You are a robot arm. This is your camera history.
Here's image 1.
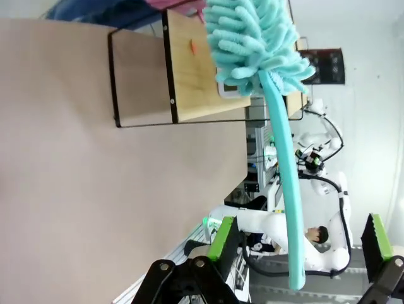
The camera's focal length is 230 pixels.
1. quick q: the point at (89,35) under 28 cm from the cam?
no
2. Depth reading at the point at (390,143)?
263.1 cm
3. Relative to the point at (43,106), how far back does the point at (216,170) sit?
62.2 cm
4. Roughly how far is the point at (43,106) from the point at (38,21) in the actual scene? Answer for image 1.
14.9 cm
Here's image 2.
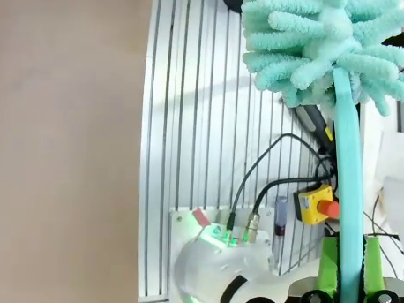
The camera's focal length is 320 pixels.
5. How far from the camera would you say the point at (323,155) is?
63.4 cm
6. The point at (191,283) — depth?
48.1 cm
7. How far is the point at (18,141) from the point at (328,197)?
54.7 cm
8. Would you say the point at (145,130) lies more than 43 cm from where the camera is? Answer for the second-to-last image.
yes
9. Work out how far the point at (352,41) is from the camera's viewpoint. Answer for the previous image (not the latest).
249.7 cm
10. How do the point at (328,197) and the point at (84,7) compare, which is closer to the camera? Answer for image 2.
the point at (84,7)
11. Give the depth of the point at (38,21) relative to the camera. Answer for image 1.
24.5 cm
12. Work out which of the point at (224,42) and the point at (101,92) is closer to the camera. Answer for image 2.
the point at (101,92)
